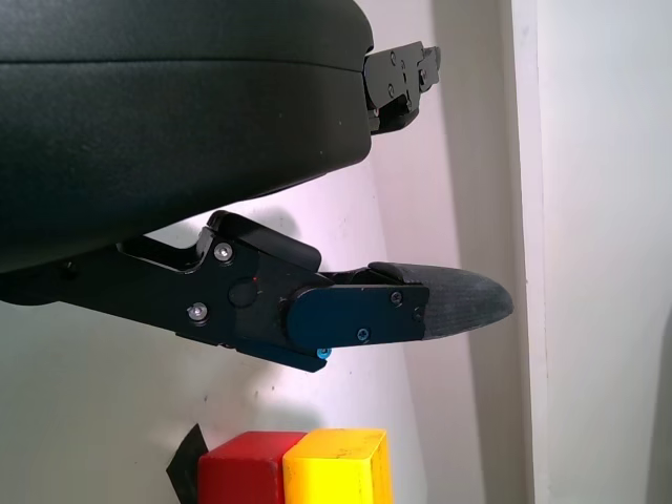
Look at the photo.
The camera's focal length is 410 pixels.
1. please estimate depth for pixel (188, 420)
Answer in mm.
198mm
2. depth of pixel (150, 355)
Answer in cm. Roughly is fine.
18cm
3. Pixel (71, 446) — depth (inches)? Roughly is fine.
6in
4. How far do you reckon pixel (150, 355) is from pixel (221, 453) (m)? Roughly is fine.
0.06m
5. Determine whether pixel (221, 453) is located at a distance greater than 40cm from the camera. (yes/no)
No
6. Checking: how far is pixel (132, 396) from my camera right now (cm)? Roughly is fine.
17cm
